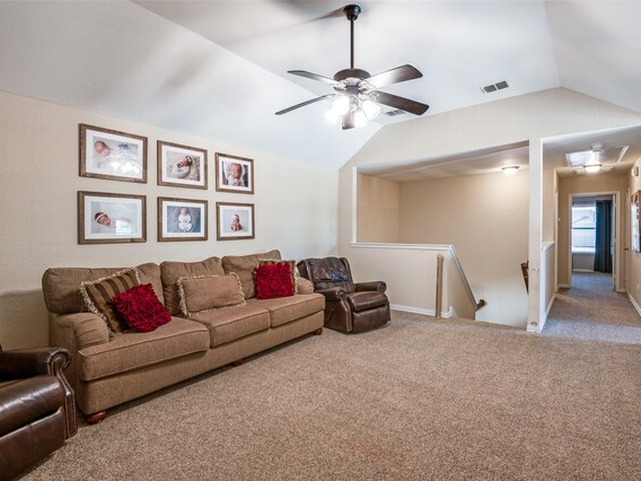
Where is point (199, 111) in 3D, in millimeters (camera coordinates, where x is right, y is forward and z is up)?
(-1326, 3881, 1415)

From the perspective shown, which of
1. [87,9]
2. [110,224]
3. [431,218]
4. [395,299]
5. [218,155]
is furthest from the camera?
[431,218]

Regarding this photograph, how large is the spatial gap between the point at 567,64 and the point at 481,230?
13.8 feet

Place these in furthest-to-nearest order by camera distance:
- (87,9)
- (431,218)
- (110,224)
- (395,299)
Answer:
1. (431,218)
2. (395,299)
3. (110,224)
4. (87,9)

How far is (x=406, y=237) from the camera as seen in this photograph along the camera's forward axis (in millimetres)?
8079

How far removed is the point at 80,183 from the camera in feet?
10.7

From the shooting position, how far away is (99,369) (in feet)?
7.77

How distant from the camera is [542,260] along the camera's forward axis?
4402 mm

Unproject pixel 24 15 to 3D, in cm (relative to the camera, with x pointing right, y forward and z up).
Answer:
(-203, 245, 154)

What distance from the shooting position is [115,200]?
3.50 meters

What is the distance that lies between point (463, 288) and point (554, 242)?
6.97 ft

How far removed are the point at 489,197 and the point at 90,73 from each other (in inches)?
265

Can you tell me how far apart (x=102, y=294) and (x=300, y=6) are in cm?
271

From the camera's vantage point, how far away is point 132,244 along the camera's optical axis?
12.1ft

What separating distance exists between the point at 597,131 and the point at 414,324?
120 inches

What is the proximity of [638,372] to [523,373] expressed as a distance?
99 centimetres

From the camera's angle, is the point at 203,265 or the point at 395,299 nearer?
the point at 203,265

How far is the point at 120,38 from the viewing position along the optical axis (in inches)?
111

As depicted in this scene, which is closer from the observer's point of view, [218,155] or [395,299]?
[218,155]

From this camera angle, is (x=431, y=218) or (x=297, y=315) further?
(x=431, y=218)

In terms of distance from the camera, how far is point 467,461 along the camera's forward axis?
6.30 feet

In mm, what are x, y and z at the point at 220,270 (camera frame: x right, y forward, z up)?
(-1115, 3960, -334)

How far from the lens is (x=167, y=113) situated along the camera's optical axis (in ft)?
12.2
